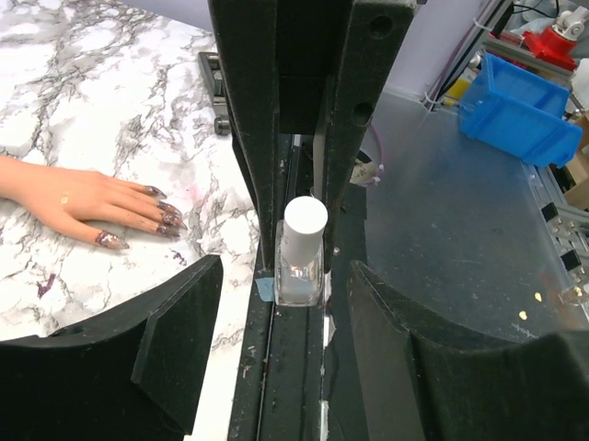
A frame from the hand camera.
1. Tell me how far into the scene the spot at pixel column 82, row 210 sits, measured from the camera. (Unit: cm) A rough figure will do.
39 centimetres.
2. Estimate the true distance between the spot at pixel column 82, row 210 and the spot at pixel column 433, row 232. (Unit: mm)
492 millimetres.
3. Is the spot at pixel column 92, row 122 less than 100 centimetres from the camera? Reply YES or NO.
YES.
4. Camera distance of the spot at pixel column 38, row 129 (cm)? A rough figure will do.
47 centimetres.
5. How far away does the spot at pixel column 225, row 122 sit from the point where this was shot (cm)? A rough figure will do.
55 centimetres.
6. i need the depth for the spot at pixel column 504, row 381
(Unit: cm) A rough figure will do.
4 centimetres.
